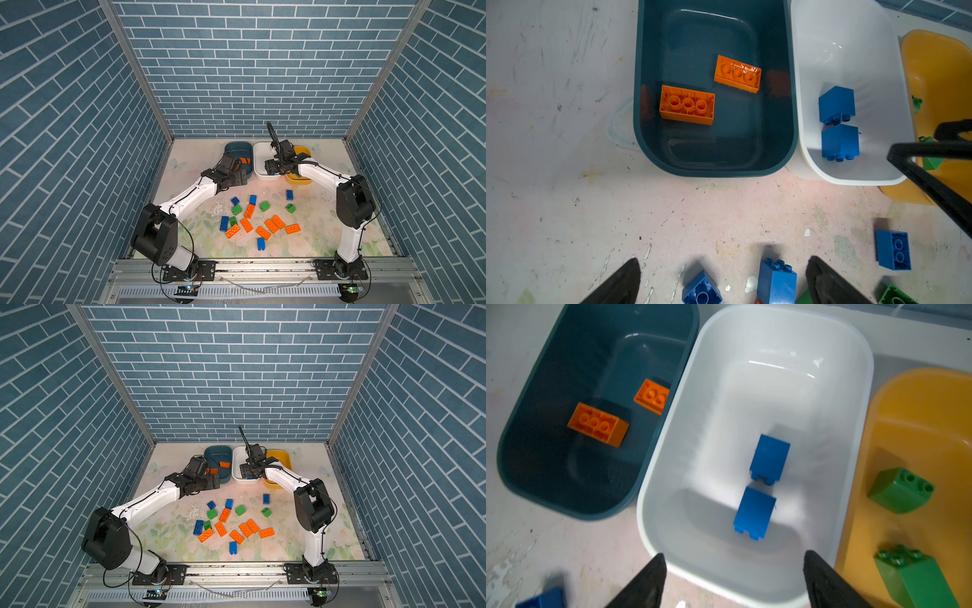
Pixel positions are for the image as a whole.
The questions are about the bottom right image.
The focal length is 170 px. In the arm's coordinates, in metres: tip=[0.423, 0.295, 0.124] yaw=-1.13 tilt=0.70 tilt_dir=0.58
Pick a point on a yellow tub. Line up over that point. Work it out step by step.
Yellow tub: at (919, 409)
Spot straight below the gripper: (740, 534)
Offset right in the picture ≈ 0.183 m
Offset up in the picture ≈ 0.116 m
Picture right, in the arm's axes = (cos(yaw), sin(yaw)) = (cos(-1.13), sin(-1.13)) = (0.427, -0.904)
Picture up, in the arm's axes = (-sin(yaw), cos(yaw)) = (0.904, 0.427)
Move = offset right * picture right + offset up * picture up = 0.183 * (0.427, -0.904) + 0.116 * (0.904, 0.427) = (0.183, -0.116) m
Goal = tip + move = (0.423, 0.295) + (0.183, -0.116) = (0.606, 0.179) m
Distance to move = sqrt(0.183^2 + (-0.116)^2) = 0.217 m
Lined up to begin with (within 0.02 m)? 0.217 >= 0.02, so no
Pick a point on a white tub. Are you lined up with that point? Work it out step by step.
White tub: at (775, 382)
Spot straight below the gripper: (740, 534)
Offset right in the picture ≈ 0.047 m
Offset up in the picture ≈ 0.171 m
Picture right, in the arm's axes = (cos(yaw), sin(yaw)) = (cos(-1.13), sin(-1.13)) = (0.427, -0.904)
Picture up, in the arm's axes = (-sin(yaw), cos(yaw)) = (0.904, 0.427)
Move = offset right * picture right + offset up * picture up = 0.047 * (0.427, -0.904) + 0.171 * (0.904, 0.427) = (0.175, 0.031) m
Goal = tip + move = (0.423, 0.295) + (0.175, 0.031) = (0.598, 0.326) m
Distance to move = sqrt(0.175^2 + 0.031^2) = 0.178 m
Lined up (within 0.02 m)? 0.178 >= 0.02, so no
